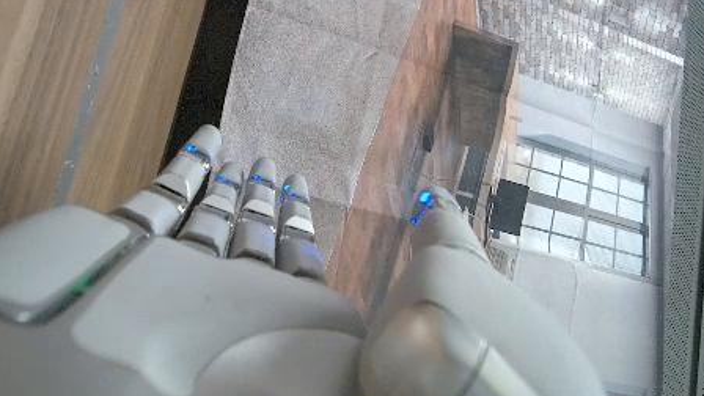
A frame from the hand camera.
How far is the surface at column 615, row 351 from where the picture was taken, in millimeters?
645 millimeters

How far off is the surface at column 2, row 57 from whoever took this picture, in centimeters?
14.2 centimeters

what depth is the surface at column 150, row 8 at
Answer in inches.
11.5 inches

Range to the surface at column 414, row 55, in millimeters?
535 millimeters

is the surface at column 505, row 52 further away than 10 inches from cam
Yes

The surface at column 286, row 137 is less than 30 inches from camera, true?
Yes

